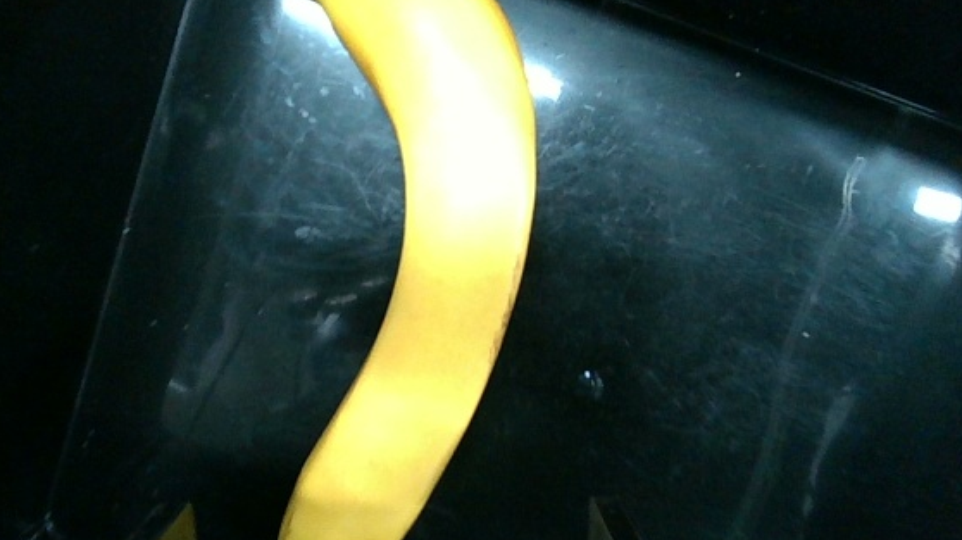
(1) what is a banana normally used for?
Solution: it's a fruit that people peel and eat.
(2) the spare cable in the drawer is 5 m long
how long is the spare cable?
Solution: 5 m
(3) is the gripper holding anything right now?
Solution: it doesn't look like it's gripping anything.
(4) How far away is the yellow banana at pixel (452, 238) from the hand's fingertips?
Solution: 69 millimetres.
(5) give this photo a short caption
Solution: curved yellow object on a scratched black surface
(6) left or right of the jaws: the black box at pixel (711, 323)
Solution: Right.
